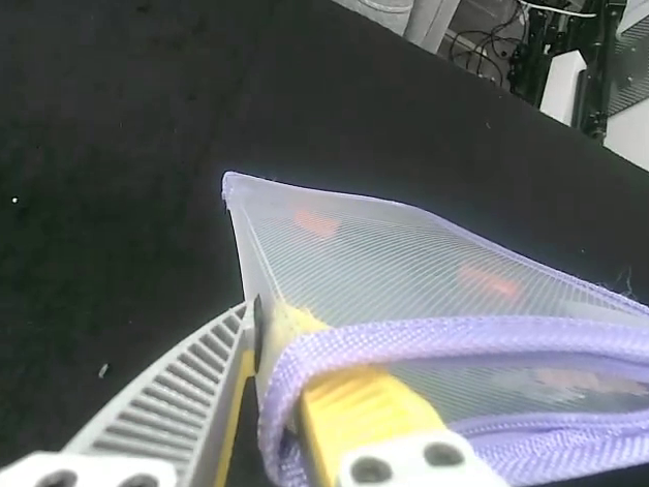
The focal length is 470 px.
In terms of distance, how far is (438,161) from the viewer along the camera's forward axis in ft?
1.254

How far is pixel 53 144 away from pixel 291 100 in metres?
0.170

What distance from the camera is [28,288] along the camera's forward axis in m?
0.285

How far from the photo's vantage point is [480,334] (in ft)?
0.372

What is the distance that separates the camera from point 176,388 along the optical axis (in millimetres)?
98

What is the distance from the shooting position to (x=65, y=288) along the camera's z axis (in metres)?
0.290

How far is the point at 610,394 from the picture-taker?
0.471 ft

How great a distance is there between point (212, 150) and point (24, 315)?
0.159 meters

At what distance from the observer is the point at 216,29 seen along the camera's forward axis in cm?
36.0

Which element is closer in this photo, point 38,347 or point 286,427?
point 286,427

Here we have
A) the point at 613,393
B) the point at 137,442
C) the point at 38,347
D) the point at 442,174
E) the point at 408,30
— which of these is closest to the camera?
the point at 137,442

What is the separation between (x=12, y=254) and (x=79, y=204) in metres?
0.049

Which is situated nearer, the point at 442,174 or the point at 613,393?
the point at 613,393

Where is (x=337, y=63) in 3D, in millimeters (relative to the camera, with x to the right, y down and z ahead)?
(10, -146, 381)

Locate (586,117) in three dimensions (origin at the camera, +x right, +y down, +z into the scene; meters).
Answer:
(0.858, -0.413, 1.555)

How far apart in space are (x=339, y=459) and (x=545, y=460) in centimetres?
7.5

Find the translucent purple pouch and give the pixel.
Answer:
[429, 274]

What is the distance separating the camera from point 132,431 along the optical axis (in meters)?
0.086
